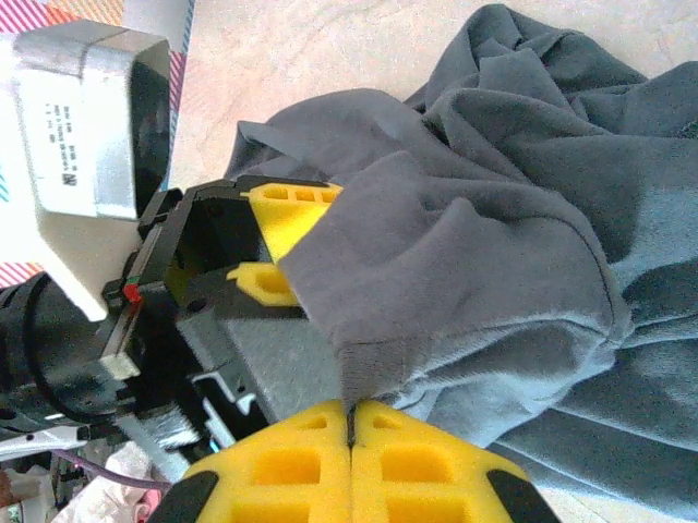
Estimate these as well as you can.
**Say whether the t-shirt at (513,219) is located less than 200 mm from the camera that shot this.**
yep

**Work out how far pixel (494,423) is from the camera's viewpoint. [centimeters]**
about 20.0 cm

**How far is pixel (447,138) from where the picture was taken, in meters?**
about 0.222 m

